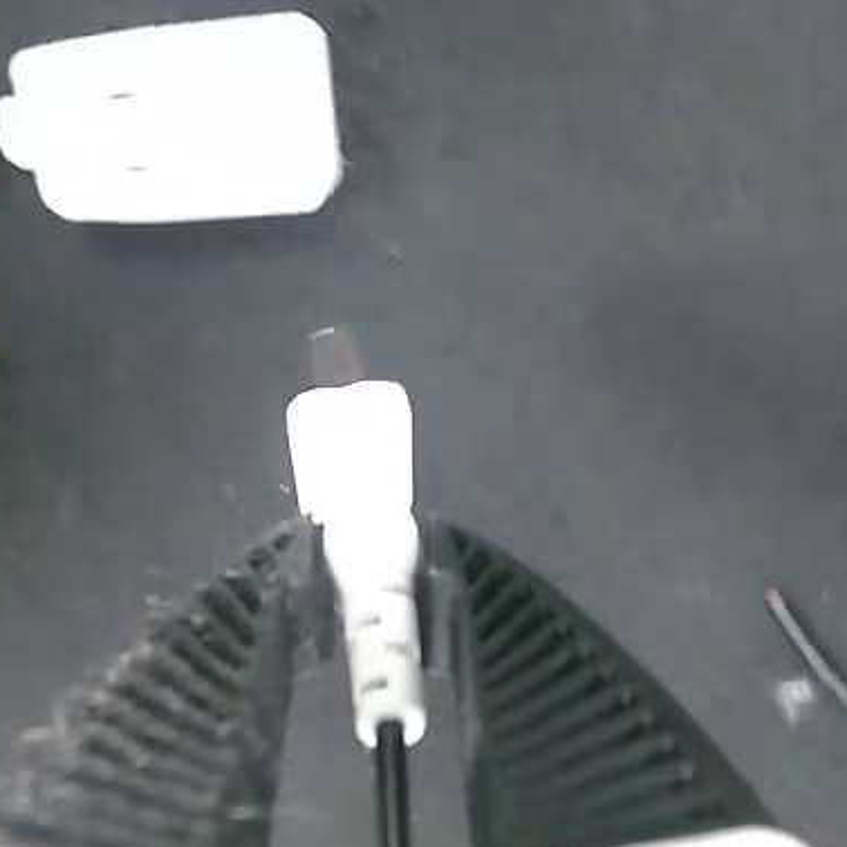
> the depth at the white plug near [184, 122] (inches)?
6.8
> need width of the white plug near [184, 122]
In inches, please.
1.3
